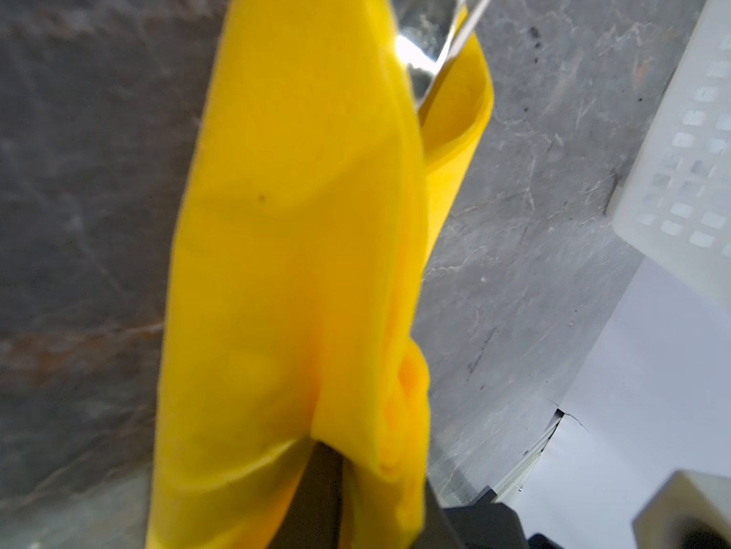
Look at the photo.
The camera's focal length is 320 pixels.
Could you estimate how far the white perforated basket at pixel (710, 210) is from the fingertips of the gripper?

21.1 cm

